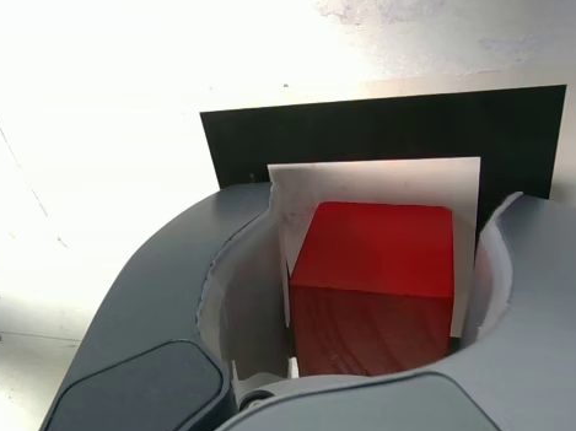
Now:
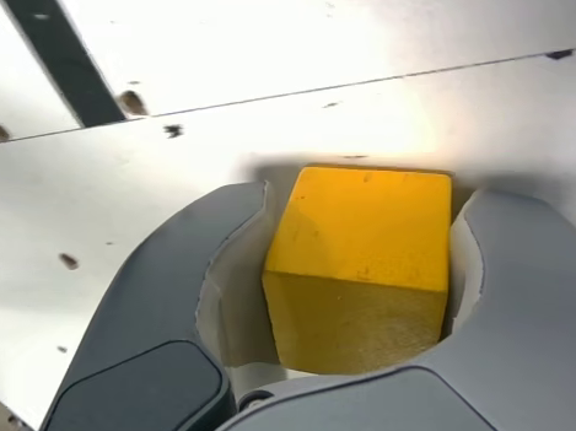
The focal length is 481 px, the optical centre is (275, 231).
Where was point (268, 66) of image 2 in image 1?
[40, 325]
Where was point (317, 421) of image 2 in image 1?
on the gripper
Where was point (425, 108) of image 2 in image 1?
hidden
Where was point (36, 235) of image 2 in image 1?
out of view
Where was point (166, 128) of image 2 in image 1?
out of view
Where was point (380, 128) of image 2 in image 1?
hidden
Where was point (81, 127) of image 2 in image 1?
out of view
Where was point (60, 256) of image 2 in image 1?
out of view
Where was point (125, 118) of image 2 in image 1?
out of view
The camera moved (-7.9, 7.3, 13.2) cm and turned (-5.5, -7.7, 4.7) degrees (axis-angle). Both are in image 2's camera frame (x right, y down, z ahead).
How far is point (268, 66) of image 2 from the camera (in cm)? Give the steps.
Same point in image 1: (40, 325)
Lens distortion: small
With the camera's turn undone = (40, 325) rotated by (5.5, 7.7, -4.7) degrees = (124, 289)
Parallax in y = 289 - 66 = 223 px
Pixels from centre = 289 - 231 = 58 px
Depth = (focal length * move down - pixels from centre * move ahead) / parallax = (481 * 7.3 - 58 * 13.2) / 223 = (3511.3 - 765.6) / 223 = 2745.7 / 223 = 12.3 cm
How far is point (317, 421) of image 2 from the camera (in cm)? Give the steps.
Same point in image 1: it moves with the camera, so can't triangulate
Depth: about 5.9 cm
